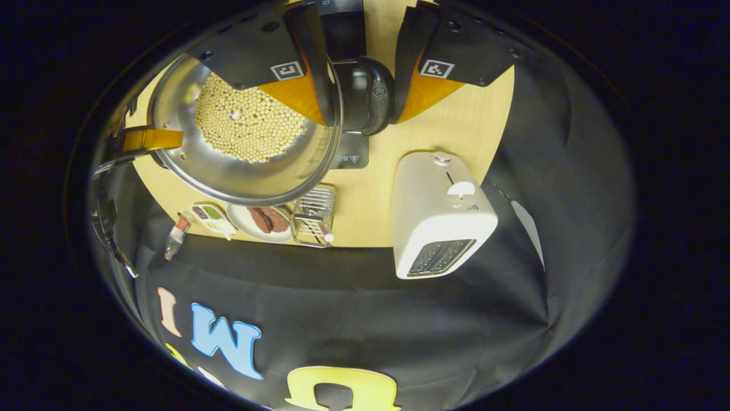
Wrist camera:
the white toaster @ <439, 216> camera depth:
20.0 centimetres
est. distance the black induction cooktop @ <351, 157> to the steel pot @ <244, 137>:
17.1 centimetres
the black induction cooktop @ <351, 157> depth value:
27.8 centimetres
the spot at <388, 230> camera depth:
52.0 centimetres
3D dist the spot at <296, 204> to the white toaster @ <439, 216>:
27.6 centimetres
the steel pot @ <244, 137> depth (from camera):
20.8 centimetres
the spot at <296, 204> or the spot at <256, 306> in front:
the spot at <296, 204>
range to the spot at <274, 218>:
47.3 centimetres
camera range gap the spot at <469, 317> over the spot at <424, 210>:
14.7 centimetres
